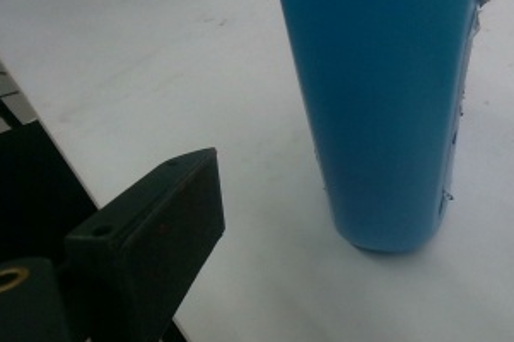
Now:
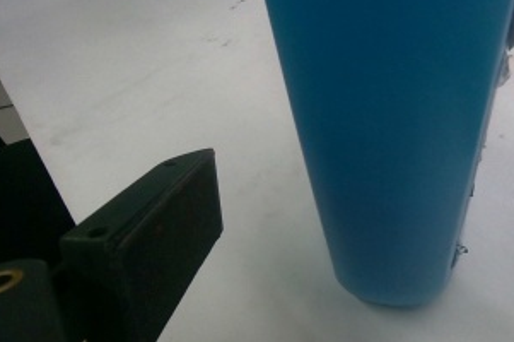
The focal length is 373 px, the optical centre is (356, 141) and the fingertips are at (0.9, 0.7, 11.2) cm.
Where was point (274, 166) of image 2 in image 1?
[274, 136]
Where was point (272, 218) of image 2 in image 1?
[275, 181]
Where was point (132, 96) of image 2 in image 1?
[134, 75]
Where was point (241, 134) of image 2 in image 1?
[241, 108]
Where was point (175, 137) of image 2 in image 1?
[178, 113]
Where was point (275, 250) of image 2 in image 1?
[279, 209]
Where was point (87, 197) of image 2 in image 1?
[98, 170]
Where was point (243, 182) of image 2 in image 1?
[245, 150]
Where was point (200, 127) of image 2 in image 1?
[202, 103]
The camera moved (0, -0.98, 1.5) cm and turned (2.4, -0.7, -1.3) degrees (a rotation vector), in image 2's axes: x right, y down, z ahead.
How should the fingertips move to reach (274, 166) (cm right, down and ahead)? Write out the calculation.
In image 1: (274, 136)
Lens distortion: small, but the shift is too small to rely on once the turn is undone
Estimated depth: about 22.0 cm
Right of the camera = (x - centre x) * depth / focal length = (274 - 356) * 22.0 / 373 = -4.8 cm
Down from the camera = (y - centre y) * depth / focal length = (166 - 141) * 22.0 / 373 = 1.5 cm
From the fingertips = (right, down, depth) - fingertips = (-4.8, 1.5, 22.0) - (0.9, 0.7, 11.2) = (-5.7, 0.8, 10.8) cm
Would the fingertips close on that exact spot? no
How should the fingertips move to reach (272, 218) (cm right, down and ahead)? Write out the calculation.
In image 1: (275, 181)
Lens distortion: small
Corrected for the turn = (275, 181) rotated by (-2.4, 0.7, 1.3) degrees = (278, 195)
Parallax in y = 195 - 218 = -23 px
Pixels from centre = 195 - 141 = 54 px
Depth = (focal length * move down - pixels from centre * move ahead) / parallax = (373 * (-0.98) - 54 * 1.5) / (-23) = (-365.54 - 81) / (-23) = -446.54 / (-23) = 19.4 cm
Right of the camera = (x - centre x) * depth / focal length = (272 - 356) * 19.4 / 373 = -4.4 cm
Down from the camera = (y - centre y) * depth / focal length = (218 - 141) * 19.4 / 373 = 4.0 cm
From the fingertips = (right, down, depth) - fingertips = (-4.4, 4.0, 19.4) - (0.9, 0.7, 11.2) = (-5.3, 3.3, 8.2) cm
Would the fingertips close on that exact spot? no
